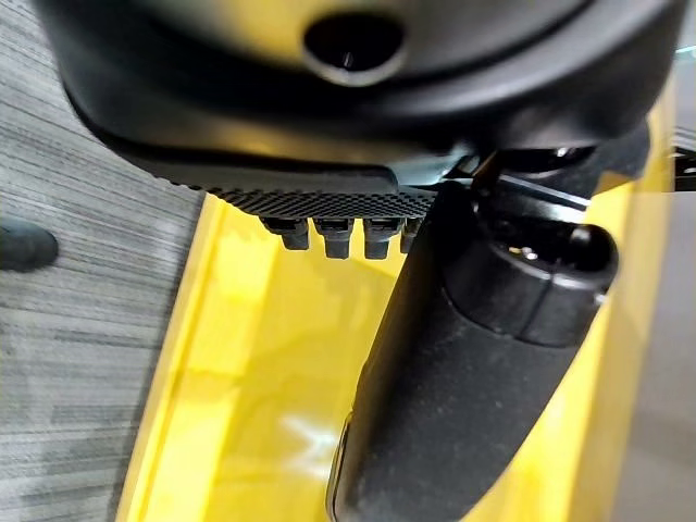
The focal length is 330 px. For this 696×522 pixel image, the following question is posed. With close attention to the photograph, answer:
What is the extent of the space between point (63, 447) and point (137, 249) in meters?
0.335

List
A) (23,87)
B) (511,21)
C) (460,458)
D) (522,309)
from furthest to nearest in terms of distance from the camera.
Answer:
(23,87)
(460,458)
(522,309)
(511,21)

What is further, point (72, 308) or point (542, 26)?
point (72, 308)

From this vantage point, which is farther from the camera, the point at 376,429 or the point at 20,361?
the point at 20,361

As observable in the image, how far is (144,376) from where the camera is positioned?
0.589m

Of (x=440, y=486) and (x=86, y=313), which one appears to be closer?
(x=440, y=486)

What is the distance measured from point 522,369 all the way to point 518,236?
2.9 centimetres

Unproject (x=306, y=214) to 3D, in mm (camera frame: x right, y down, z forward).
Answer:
(-19, -19, 105)

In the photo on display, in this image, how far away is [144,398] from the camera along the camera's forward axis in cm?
59.3

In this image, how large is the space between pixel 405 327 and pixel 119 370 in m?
0.662

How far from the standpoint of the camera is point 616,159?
0.202 ft

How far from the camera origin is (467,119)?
4.7cm

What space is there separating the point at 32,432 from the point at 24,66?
532 millimetres

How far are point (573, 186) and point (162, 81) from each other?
73mm

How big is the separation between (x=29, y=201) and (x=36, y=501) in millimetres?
464

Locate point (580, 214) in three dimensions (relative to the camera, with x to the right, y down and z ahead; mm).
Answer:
(45, -13, 68)

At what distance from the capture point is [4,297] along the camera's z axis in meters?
0.454

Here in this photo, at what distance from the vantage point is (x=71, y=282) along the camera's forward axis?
50.4 cm

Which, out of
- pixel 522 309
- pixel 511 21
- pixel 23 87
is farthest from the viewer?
pixel 23 87

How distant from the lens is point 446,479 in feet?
0.292

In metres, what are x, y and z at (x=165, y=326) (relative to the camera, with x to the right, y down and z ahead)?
(-0.363, 0.094, 0.600)

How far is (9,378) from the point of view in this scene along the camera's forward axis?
46.5 cm

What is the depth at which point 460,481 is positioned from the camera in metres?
0.089
